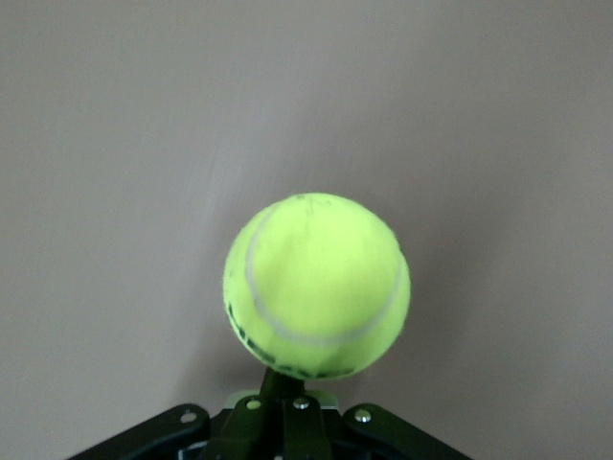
Q: Let me know the depth of the point at x=59, y=317. I need it in centimetres. A rough figure will do. Leave out the unit.
A: 15
Q: Roughly how far is the ball at pixel x=316, y=285 from the point at x=448, y=179 in the actual scene (centimetres)? A rough figure will do. Leave out the unit.
A: 8
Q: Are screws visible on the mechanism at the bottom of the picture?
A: Yes, they are.
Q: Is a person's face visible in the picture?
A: No, it is not.
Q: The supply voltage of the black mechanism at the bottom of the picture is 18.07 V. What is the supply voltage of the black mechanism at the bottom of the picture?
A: 18.07 V.
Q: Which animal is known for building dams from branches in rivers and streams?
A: The beaver.
Q: Tell me the distance from the viewpoint to the point at x=520, y=209. I need it in centimetres. A rough figure will do. Leave out the unit.
A: 16
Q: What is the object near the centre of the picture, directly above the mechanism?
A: A tennis ball.
Q: Relative to the camera, is the ball at pixel x=316, y=285 farther off than the point at x=390, y=379? Return a boolean.
A: false
